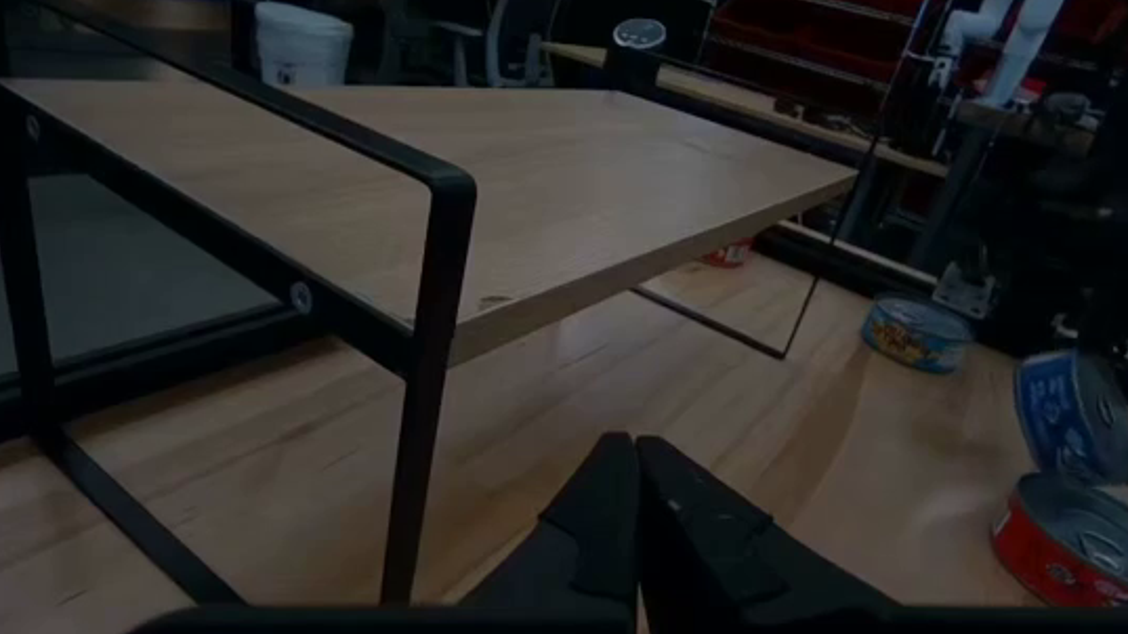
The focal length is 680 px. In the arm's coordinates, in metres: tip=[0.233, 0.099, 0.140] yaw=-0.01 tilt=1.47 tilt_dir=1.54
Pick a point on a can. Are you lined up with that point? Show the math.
Can: at (1068, 395)
Spot straight below the gripper: below the picture
Offset right in the picture ~ 0.279 m
Offset up in the picture ~ 0.237 m
Picture right, in the arm's axes = (cos(yaw), sin(yaw)) = (cos(-0.01), sin(-0.01)) = (1.000, -0.010)
Picture up, in the arm's axes = (-sin(yaw), cos(yaw)) = (0.010, 1.000)
Move = offset right * picture right + offset up * picture up = 0.279 * (1.000, -0.010) + 0.237 * (0.010, 1.000) = (0.281, 0.234) m
Goal = tip + move = (0.233, 0.099) + (0.281, 0.234) = (0.514, 0.333) m
Distance to move = sqrt(0.281**2 + 0.234**2) = 0.366 m
Lined up (within 0.02 m)? 0.366 >= 0.02, so no
